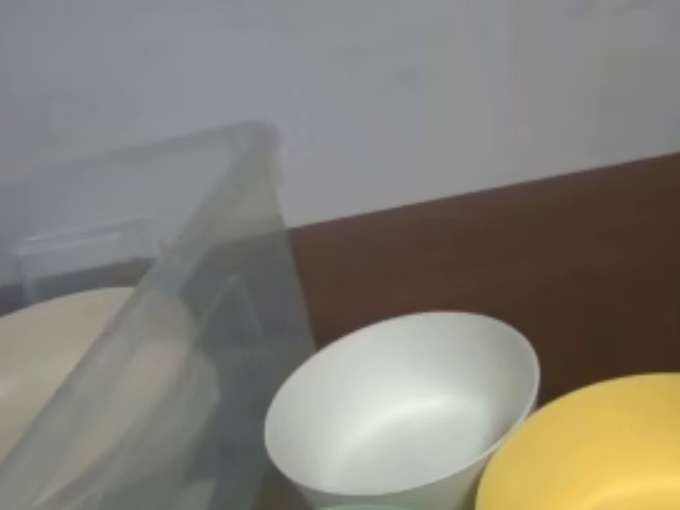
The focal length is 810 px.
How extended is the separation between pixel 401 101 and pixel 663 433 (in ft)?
1.17

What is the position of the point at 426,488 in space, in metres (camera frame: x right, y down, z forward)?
(0.032, 0.087, 0.297)

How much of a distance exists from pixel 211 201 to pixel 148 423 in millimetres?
100

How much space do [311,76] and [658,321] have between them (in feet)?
1.03

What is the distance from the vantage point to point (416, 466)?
0.37 m

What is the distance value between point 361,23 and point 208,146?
0.20m

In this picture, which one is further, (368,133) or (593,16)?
(368,133)

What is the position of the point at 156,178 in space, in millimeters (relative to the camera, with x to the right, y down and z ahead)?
(-96, -40, 442)

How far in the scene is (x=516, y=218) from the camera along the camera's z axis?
0.56 meters

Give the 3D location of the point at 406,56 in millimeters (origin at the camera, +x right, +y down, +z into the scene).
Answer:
(49, -142, 583)

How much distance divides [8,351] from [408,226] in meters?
0.28

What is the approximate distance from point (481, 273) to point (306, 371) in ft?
0.57

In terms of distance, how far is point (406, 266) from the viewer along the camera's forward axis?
549 mm

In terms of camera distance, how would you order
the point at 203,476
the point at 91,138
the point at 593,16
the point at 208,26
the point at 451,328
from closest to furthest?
the point at 203,476, the point at 451,328, the point at 593,16, the point at 208,26, the point at 91,138

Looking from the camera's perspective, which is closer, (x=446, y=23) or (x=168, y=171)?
(x=168, y=171)

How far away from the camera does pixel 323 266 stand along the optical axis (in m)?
0.58

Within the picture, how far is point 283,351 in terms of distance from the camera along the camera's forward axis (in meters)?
0.43

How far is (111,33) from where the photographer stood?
24.22 inches

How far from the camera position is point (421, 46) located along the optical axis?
0.58 m

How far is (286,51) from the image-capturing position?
59.7 cm

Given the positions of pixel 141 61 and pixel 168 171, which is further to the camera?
pixel 141 61

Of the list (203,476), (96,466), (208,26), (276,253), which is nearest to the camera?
(96,466)

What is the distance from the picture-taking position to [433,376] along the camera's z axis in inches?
15.61
